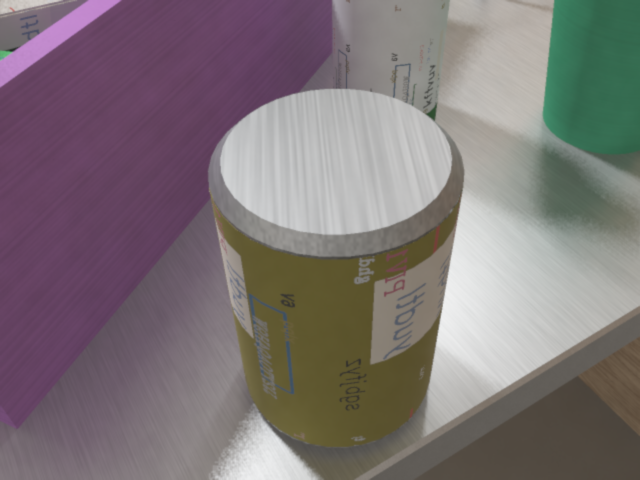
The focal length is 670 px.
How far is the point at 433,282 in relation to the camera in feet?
0.64

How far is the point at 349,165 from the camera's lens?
0.613 feet

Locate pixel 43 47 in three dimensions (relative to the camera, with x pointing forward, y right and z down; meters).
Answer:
(0.217, -0.090, -0.063)

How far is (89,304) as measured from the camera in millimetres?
274

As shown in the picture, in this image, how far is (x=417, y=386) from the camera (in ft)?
0.77

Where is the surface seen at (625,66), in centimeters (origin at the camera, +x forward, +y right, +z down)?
(31.6, 14.5, -8.2)

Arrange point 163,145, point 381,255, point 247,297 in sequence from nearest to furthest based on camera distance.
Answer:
point 381,255 < point 247,297 < point 163,145

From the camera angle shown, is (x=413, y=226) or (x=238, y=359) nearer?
(x=413, y=226)

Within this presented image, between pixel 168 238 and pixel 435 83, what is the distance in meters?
0.16

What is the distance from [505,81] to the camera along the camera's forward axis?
0.41 meters

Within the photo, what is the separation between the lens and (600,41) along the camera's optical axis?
1.029ft

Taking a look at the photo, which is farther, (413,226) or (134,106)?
(134,106)

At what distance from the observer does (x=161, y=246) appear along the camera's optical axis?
0.31 m

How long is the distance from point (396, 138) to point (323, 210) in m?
0.04

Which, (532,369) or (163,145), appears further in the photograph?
(163,145)

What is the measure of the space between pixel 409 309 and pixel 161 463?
0.378ft

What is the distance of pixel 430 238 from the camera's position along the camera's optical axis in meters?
0.18

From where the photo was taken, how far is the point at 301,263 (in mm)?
172

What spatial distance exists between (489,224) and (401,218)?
16.6 cm

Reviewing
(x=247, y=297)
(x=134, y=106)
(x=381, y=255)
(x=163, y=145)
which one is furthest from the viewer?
(x=163, y=145)

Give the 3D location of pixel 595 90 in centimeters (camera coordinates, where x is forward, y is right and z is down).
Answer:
(33.3, 13.8, -7.5)

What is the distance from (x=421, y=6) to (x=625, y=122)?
0.403 ft

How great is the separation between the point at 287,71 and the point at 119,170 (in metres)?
0.15
